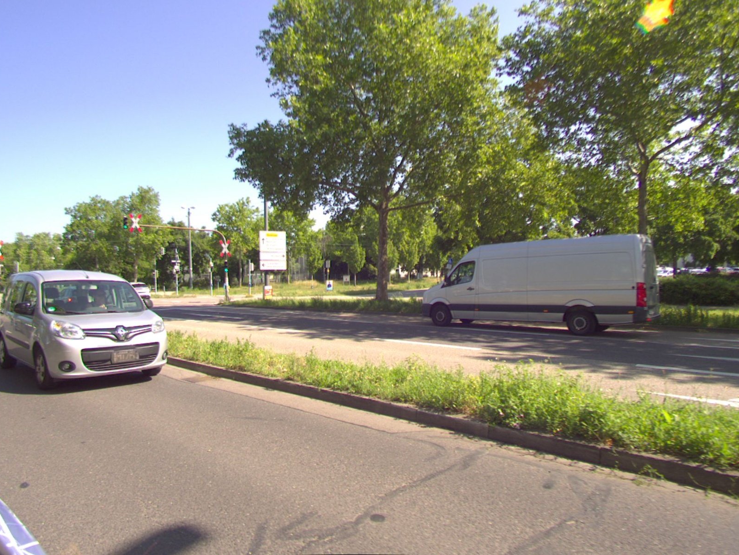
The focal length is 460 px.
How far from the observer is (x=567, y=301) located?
12.6 m

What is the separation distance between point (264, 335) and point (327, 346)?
3.67m

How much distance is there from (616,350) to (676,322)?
173 centimetres

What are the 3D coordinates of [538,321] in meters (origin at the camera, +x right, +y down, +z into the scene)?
(4.74, 1.19, 13.07)

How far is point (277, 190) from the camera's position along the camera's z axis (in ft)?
84.1

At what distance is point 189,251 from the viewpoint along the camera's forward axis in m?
65.0

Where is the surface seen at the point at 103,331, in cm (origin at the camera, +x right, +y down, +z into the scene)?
(-446, 88, 760)

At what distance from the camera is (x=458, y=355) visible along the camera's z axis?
32.7ft

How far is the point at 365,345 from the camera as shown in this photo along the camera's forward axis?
11793mm

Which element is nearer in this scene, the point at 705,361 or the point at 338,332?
the point at 705,361

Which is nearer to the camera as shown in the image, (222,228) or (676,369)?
(676,369)

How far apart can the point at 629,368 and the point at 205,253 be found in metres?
72.2

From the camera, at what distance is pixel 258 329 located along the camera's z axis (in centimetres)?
1636

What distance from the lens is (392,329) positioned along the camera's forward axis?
1603 cm

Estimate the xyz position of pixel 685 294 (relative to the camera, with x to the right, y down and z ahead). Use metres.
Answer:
(7.33, 0.38, 10.93)

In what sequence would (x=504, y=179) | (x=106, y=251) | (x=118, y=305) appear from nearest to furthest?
(x=118, y=305)
(x=504, y=179)
(x=106, y=251)

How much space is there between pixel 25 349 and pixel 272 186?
57.2 feet

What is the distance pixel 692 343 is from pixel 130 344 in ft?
41.9

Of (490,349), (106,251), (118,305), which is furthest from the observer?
(106,251)

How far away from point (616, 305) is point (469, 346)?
12.7 feet

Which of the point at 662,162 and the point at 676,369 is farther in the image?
the point at 662,162

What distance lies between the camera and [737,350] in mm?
10393

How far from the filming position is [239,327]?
1769cm
